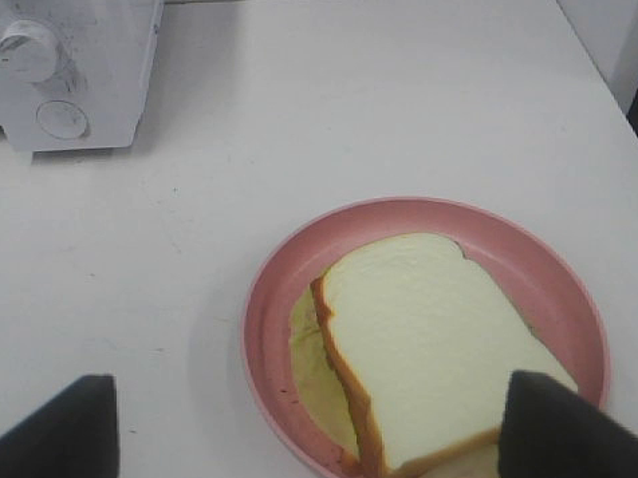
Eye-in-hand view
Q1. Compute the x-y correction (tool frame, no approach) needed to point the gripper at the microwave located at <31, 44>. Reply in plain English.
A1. The end effector points straight at the microwave located at <31, 44> after shifting 17.2 cm left and 3.9 cm up.

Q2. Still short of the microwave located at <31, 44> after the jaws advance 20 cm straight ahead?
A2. yes

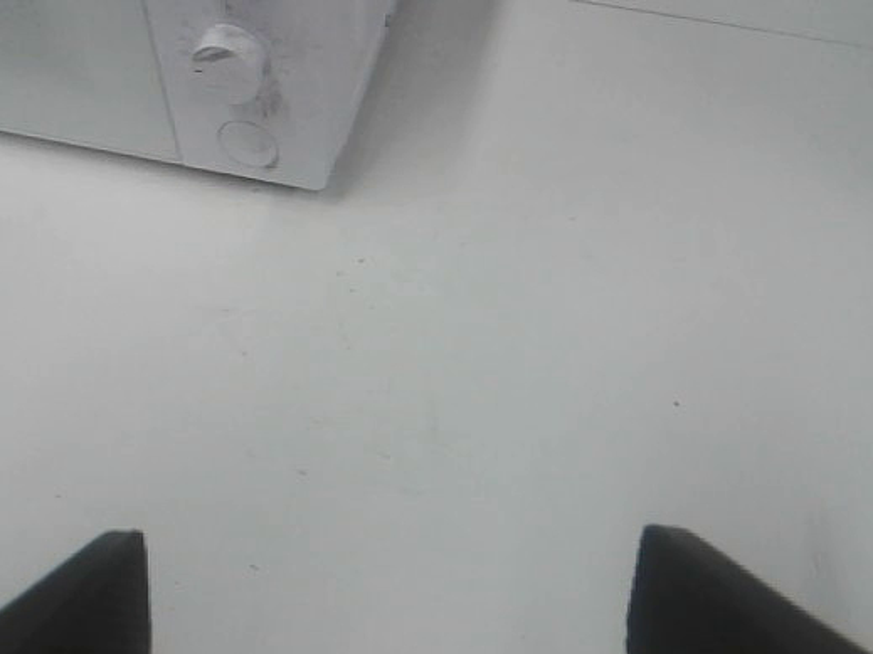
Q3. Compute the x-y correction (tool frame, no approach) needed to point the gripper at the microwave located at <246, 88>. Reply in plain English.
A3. The end effector points straight at the microwave located at <246, 88> after shifting 6.7 cm left and 5.3 cm up.

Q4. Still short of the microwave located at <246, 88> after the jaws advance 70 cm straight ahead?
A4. no

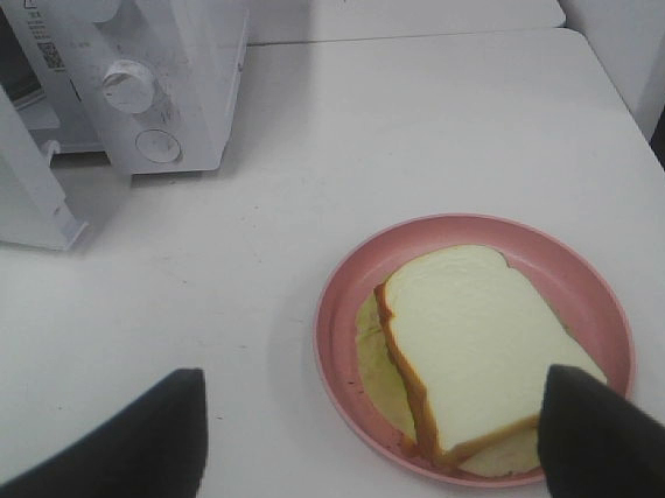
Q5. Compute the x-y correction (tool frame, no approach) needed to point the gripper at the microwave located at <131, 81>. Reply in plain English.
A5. The end effector points straight at the microwave located at <131, 81> after shifting 17.2 cm left and 3.9 cm up.

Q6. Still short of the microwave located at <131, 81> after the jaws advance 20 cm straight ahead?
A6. yes

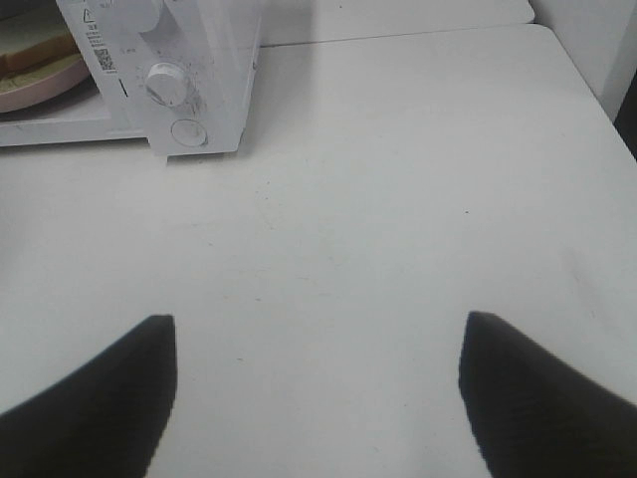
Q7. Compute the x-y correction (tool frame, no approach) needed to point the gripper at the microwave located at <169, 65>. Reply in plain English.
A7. The end effector points straight at the microwave located at <169, 65> after shifting 12.8 cm left and 4.2 cm up.

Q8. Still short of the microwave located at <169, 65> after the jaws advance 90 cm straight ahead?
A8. no

